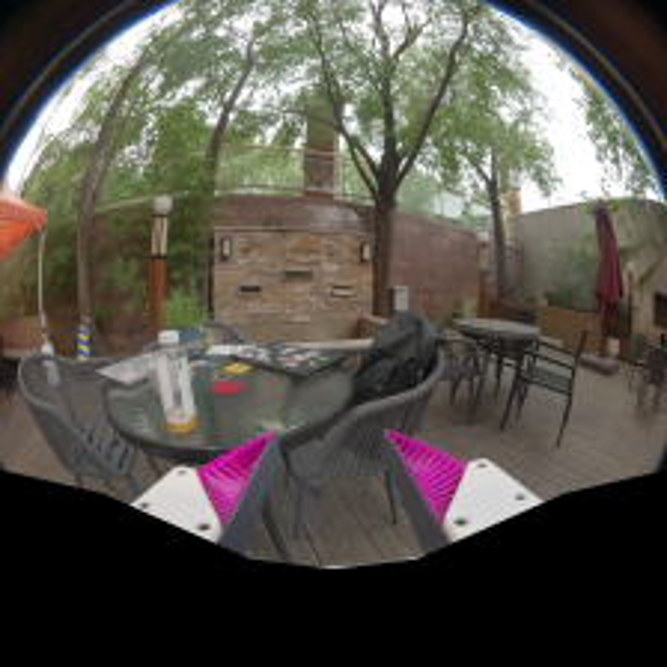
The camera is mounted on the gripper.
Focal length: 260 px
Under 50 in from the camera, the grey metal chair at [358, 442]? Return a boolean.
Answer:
true
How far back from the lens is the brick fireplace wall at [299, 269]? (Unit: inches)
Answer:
about 147.8 in
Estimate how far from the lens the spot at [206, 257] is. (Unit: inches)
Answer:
about 120.7 in
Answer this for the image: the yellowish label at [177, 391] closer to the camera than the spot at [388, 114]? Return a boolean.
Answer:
true
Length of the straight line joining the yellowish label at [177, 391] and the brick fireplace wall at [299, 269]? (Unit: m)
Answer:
about 3.510 m
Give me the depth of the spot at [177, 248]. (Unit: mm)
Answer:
about 2587 mm
